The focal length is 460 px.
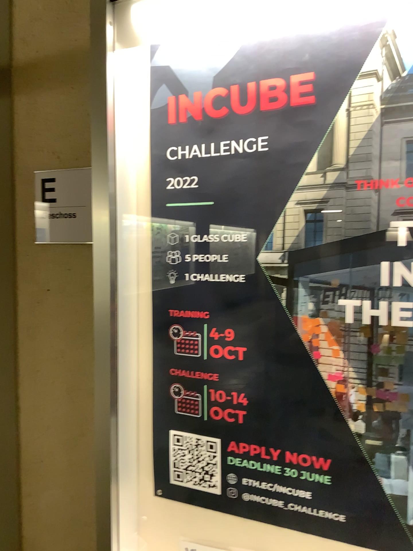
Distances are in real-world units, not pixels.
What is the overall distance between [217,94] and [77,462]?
3.59 ft

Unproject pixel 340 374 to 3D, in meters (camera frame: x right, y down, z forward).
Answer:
(0.29, 0.23, 1.00)

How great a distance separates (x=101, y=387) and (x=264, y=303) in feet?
1.46

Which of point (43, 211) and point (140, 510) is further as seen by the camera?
point (43, 211)

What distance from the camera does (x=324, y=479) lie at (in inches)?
40.2

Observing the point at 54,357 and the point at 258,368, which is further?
the point at 54,357

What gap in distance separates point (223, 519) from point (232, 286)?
0.57 meters

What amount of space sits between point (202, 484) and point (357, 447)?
398 mm

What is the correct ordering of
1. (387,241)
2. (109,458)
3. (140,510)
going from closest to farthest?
(387,241) < (109,458) < (140,510)

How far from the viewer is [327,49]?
97cm

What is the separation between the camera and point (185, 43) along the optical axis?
3.49 ft

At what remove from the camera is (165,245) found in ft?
3.80

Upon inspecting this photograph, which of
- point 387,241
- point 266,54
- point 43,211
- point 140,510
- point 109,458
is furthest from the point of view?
point 43,211

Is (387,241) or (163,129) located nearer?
(387,241)

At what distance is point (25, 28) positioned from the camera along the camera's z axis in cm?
136

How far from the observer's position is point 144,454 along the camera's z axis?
1.23 metres

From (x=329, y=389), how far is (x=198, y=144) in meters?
0.65

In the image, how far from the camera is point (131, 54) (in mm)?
1146

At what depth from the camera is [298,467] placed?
1047 millimetres

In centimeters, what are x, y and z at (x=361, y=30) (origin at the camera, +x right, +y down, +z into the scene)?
(32, -49, 94)

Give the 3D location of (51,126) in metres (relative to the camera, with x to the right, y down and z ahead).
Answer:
(-0.45, -0.41, 1.34)

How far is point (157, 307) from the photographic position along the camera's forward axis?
46.1 inches

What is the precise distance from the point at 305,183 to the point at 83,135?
645 millimetres
